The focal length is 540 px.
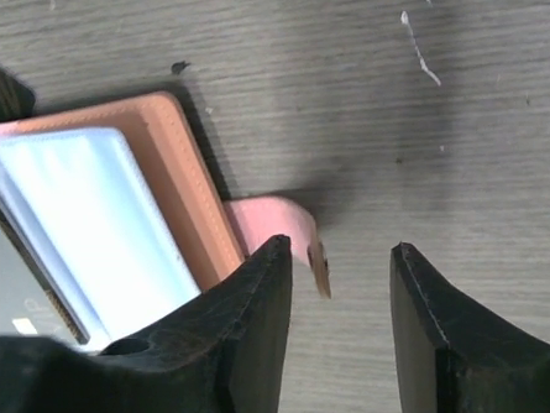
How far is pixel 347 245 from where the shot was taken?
0.175 meters

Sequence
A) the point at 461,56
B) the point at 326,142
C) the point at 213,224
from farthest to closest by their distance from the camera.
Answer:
the point at 213,224 > the point at 326,142 > the point at 461,56

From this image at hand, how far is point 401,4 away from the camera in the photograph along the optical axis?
13.0cm

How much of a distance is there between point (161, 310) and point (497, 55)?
148 millimetres

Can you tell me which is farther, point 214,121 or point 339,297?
point 339,297

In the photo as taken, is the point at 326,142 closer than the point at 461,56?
No

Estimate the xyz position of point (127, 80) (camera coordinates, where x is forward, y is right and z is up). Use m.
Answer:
(0.169, -0.044, 0.038)

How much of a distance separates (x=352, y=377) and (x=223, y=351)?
0.147 metres

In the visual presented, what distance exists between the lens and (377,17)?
0.133 meters

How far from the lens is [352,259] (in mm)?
178

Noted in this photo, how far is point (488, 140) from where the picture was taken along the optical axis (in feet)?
0.461

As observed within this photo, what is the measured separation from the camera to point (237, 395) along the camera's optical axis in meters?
0.080

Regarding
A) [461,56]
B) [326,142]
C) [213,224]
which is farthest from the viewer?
[213,224]

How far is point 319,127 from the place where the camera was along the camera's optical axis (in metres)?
0.156

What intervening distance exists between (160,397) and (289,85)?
115 millimetres

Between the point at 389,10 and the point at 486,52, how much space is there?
0.027 m

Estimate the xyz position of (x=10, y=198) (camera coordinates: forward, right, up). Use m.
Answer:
(0.200, -0.091, 0.003)

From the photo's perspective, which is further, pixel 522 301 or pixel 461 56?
pixel 522 301

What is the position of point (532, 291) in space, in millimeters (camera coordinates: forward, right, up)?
(162, 82, -27)

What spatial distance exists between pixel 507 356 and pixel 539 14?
90 millimetres

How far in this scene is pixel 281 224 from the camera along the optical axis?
178mm

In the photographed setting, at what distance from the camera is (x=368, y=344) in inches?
7.75

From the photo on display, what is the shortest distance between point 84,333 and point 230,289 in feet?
0.466
